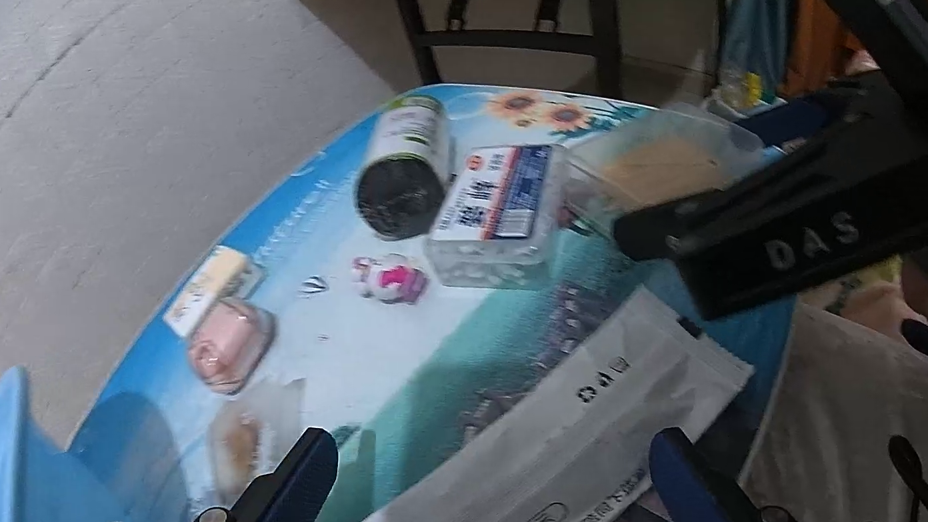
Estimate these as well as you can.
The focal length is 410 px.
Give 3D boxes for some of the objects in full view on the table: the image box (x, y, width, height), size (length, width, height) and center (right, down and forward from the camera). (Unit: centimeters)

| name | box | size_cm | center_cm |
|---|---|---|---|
| pink cartoon figurine | [352, 254, 76, 50] | [5.4, 2.0, 2.0] | [-4.3, 0.6, 19.0] |

